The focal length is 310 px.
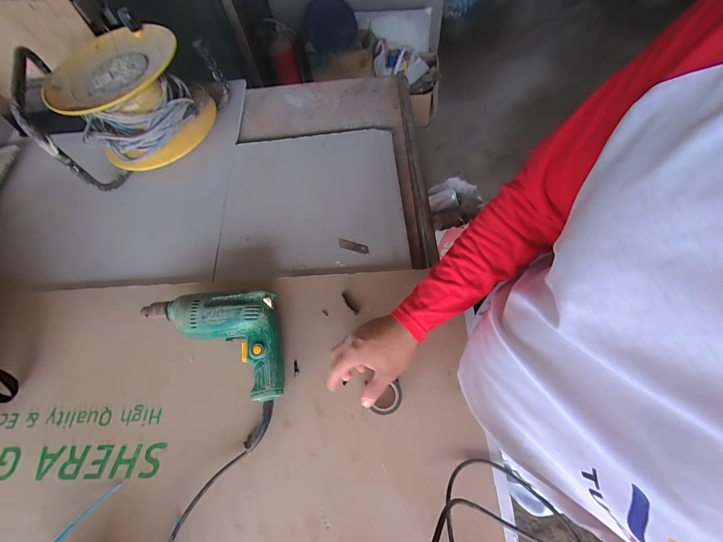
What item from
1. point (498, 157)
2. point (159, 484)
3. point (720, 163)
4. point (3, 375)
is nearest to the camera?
point (720, 163)

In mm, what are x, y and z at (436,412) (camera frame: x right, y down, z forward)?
(107, 203, 450)

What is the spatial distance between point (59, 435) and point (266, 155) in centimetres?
61.0

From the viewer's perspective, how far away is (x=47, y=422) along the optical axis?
0.47 metres

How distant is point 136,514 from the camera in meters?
0.41

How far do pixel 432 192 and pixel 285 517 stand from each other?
1087mm

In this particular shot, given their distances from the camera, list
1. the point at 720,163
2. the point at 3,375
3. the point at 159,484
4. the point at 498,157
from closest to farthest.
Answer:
1. the point at 720,163
2. the point at 159,484
3. the point at 3,375
4. the point at 498,157

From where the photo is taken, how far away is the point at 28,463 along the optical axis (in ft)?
1.48

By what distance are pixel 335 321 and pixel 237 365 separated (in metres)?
0.17

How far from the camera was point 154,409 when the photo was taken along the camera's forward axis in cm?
47.7

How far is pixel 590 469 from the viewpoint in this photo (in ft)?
0.73

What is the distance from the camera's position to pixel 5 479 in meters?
0.44

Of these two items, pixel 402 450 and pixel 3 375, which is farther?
pixel 3 375

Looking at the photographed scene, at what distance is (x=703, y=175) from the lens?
0.514ft

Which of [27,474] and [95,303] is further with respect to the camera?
[95,303]

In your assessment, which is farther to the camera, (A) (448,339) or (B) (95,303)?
(B) (95,303)

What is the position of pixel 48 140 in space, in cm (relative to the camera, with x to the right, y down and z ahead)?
(-54.1, -22.5, 54.3)

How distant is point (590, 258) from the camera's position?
214mm

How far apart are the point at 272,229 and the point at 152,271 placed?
0.24 m

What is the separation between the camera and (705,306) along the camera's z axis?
15.3cm

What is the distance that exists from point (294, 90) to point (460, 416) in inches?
32.76

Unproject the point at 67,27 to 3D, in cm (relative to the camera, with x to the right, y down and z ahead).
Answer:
(-65.5, -54.2, 70.0)

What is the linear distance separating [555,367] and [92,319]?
0.70 meters
